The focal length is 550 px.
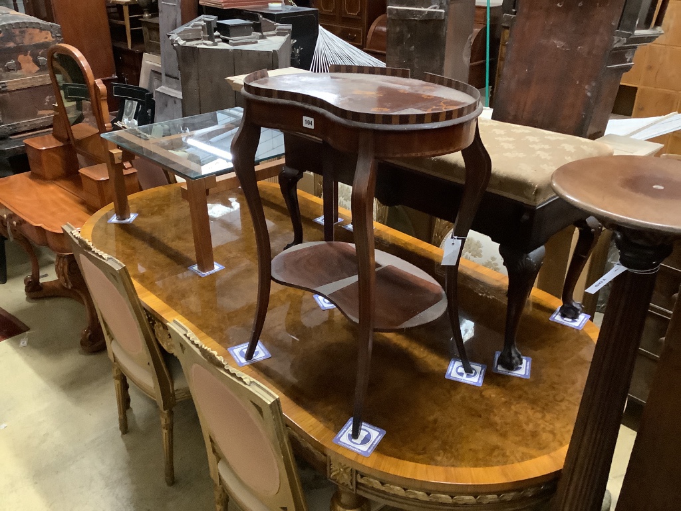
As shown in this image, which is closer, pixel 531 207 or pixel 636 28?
pixel 531 207

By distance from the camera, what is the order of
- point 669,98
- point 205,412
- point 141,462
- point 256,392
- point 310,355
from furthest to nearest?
1. point 669,98
2. point 141,462
3. point 310,355
4. point 205,412
5. point 256,392

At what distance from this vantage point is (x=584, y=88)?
180cm

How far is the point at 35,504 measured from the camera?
1.77m

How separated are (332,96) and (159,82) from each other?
3587 mm

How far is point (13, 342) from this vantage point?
2520mm

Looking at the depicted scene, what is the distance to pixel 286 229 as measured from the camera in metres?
2.35

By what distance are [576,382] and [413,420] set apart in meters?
0.48

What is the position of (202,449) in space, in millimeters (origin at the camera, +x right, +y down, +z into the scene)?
(-499, 701, 1977)

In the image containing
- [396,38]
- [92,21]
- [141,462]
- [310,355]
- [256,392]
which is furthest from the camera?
[92,21]

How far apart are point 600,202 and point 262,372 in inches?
40.4

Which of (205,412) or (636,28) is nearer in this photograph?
(205,412)

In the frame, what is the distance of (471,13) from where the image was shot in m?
2.41

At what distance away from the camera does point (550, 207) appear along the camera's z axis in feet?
4.50

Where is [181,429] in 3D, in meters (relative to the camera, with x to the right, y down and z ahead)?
(-0.60, 0.66, 2.06)

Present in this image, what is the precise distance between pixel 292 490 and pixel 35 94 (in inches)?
124

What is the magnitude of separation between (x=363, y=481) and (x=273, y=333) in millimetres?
591

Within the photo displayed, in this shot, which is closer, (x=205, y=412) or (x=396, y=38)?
(x=205, y=412)

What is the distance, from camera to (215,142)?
2.15 meters

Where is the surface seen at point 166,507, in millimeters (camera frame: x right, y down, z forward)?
(-557, 806, 1751)

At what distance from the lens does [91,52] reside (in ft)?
14.3

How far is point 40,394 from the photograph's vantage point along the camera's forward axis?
7.29 ft

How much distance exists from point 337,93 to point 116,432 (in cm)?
156
